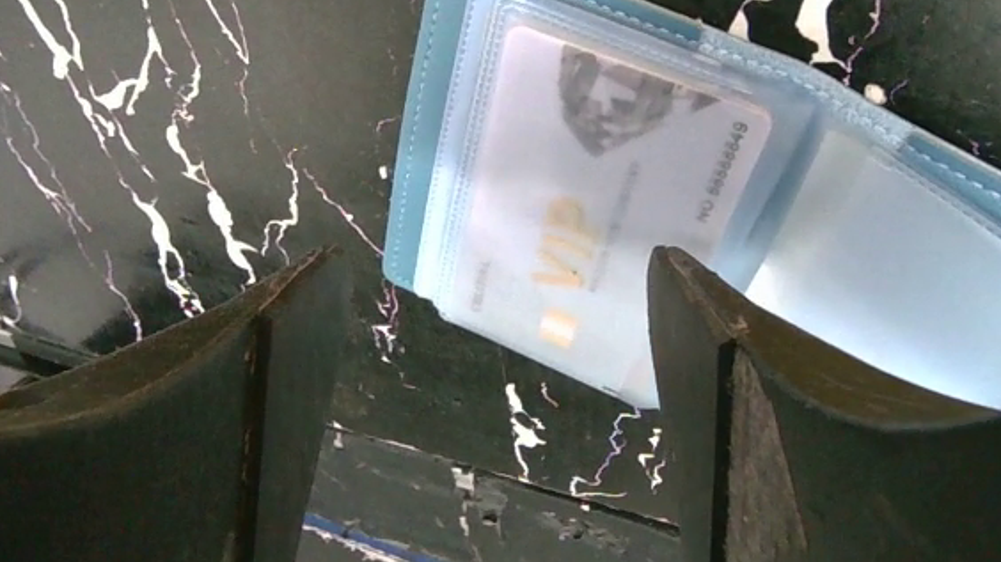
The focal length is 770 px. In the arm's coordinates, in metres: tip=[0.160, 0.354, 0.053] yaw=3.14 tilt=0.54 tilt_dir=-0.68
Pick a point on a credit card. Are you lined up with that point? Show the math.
Credit card: pixel (618, 151)
Going straight down, the gripper lands at: (550, 192)
Gap right in the picture ≈ 0.015 m
Gap up in the picture ≈ 0.013 m
Picture right, in the arm's axes = (cos(yaw), sin(yaw)) = (cos(3.14), sin(3.14)) = (-1.000, 0.002)
Picture up, in the arm's axes = (-sin(yaw), cos(yaw)) = (-0.002, -1.000)
Move = gap right × picture right + gap up × picture up = 0.015 × (-1.000, 0.002) + 0.013 × (-0.002, -1.000) = (-0.015, -0.013) m
New position = tip + move = (0.160, 0.354) + (-0.015, -0.013) = (0.145, 0.341) m
Distance to move = √((-0.015)² + (-0.013)²) = 0.01985 m
Lined up (within 0.02 m)? 0.01985 < 0.02, so yes
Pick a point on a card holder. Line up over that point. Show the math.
Card holder: pixel (581, 98)
Going straight down, the gripper lands at: (550, 192)
Gap right in the picture ≈ 0.006 m
Gap up in the picture ≈ 0.024 m
Picture right, in the arm's axes = (cos(yaw), sin(yaw)) = (cos(3.14), sin(3.14)) = (-1.000, 0.002)
Picture up, in the arm's axes = (-sin(yaw), cos(yaw)) = (-0.002, -1.000)
Move = gap right × picture right + gap up × picture up = 0.006 × (-1.000, 0.002) + 0.024 × (-0.002, -1.000) = (-0.006, -0.024) m
New position = tip + move = (0.160, 0.354) + (-0.006, -0.024) = (0.154, 0.330) m
Distance to move = √((-0.006)² + (-0.024)²) = 0.025 m
Lined up before moving (within 0.02 m)? 0.025 ≥ 0.02, so no
